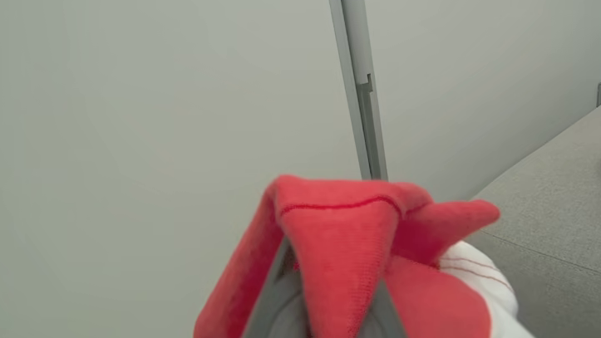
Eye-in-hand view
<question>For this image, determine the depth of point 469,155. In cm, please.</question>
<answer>That's 99.3 centimetres.</answer>
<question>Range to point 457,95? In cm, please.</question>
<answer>I'd say 91.5 centimetres.</answer>
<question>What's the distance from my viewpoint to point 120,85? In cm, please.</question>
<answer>Somewhere near 52.8 centimetres.</answer>
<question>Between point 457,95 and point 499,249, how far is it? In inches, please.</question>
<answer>Roughly 20.3 inches in a straight line.</answer>
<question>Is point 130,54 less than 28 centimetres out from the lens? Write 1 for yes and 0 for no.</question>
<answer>0</answer>
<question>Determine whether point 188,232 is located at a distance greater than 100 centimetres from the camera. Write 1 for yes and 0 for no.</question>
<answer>0</answer>
